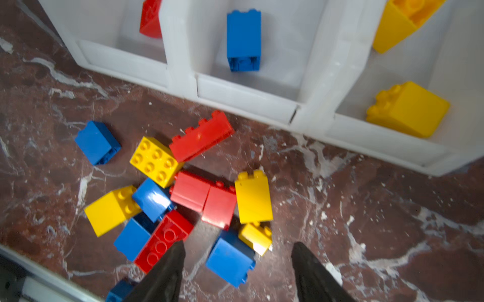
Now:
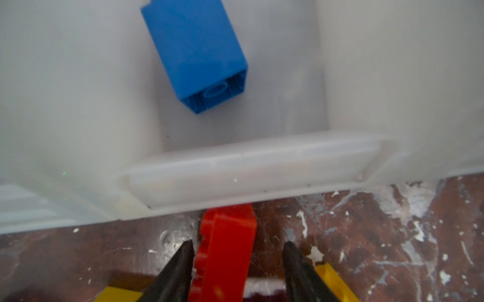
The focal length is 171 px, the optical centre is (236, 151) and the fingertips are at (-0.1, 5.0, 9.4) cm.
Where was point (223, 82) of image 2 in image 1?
[248, 58]
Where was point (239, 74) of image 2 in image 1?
[256, 58]
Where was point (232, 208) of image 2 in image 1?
[227, 114]
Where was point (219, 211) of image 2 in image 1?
[224, 113]
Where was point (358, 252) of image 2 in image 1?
[283, 180]
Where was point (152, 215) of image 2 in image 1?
[197, 101]
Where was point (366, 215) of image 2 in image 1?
[295, 163]
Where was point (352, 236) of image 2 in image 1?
[283, 171]
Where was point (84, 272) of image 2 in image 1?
[145, 125]
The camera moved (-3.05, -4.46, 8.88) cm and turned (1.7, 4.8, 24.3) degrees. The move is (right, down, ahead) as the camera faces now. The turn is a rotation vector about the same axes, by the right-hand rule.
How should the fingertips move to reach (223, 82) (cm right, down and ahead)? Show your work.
Match in image 1: (248, 58)
Lens distortion: small, but non-square pixels can throw off triangulation
Depth by eye: about 7.5 cm
Right of the camera = (x - centre x) * depth / focal length = (223 - 236) * 7.5 / 171 = -0.6 cm
Down from the camera = (y - centre y) * depth / focal length = (82 - 151) * 7.5 / 171 = -3.0 cm
From the fingertips = (right, down, depth) - fingertips = (-0.6, -3.0, 7.5) - (-0.1, 5.0, 9.4) = (-0.5, -8.0, -1.9) cm
Would closing now pinch that exact spot? no
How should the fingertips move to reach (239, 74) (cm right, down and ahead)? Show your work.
Match in image 1: (256, 58)
Lens distortion: small, but non-square pixels can throw off triangulation
Depth by eye: about 7.7 cm
Right of the camera: about 0.2 cm
Down from the camera: about -3.3 cm
From the fingertips = (right, down, depth) - fingertips = (0.2, -3.3, 7.7) - (-0.1, 5.0, 9.4) = (0.3, -8.3, -1.7) cm
Would closing now pinch that exact spot? no
